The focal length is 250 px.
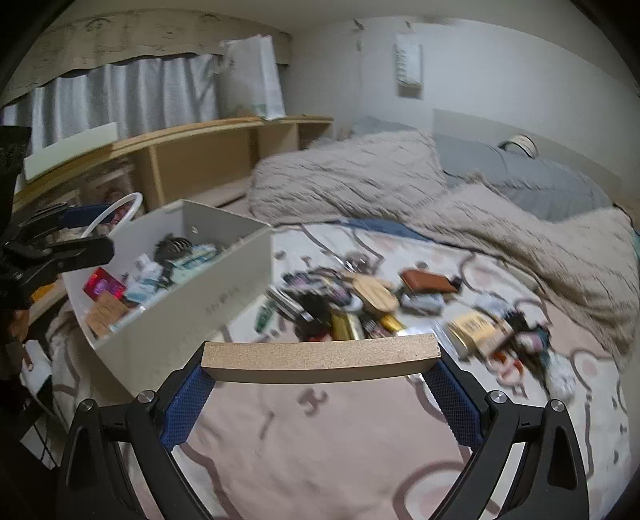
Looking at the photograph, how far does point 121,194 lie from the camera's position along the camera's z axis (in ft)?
1.77

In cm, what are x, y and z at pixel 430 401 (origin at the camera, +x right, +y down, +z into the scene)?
(12.2, 14.2, 23.6)

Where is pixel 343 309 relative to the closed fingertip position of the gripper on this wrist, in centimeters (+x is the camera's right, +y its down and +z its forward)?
(2.9, 1.1, 22.8)

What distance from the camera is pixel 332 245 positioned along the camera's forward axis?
54.9cm

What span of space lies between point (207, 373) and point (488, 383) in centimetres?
31.2

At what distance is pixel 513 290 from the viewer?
37.5 cm

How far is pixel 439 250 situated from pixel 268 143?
99.0 cm

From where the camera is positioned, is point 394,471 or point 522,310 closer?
point 394,471

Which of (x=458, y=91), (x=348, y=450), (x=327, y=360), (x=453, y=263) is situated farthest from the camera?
(x=458, y=91)

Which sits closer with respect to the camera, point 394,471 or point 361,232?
point 394,471

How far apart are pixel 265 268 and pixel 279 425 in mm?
245

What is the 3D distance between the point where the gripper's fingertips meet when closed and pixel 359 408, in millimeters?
158

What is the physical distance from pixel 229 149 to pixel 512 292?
1183mm

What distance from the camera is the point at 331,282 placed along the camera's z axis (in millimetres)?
386

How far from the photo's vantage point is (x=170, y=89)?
0.65 meters

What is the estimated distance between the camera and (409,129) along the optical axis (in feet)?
2.65

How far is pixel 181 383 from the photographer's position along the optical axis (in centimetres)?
7.3

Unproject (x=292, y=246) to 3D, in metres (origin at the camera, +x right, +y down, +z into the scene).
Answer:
(-0.066, -0.066, 0.540)

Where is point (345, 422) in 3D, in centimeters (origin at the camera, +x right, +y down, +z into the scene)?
(2.4, 15.2, 22.5)

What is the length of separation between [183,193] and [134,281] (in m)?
0.66

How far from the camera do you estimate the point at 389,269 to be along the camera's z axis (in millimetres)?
470

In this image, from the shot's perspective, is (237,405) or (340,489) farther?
(237,405)

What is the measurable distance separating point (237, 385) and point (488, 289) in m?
0.45

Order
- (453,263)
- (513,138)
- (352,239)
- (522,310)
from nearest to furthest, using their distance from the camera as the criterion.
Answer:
1. (522,310)
2. (453,263)
3. (352,239)
4. (513,138)

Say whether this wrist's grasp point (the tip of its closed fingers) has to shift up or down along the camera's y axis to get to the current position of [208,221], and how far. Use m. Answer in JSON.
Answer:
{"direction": "up", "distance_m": 0.144}

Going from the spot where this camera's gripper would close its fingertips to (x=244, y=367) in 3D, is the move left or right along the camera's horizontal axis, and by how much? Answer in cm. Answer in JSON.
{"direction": "left", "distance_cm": 3.1}

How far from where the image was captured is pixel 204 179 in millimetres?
931
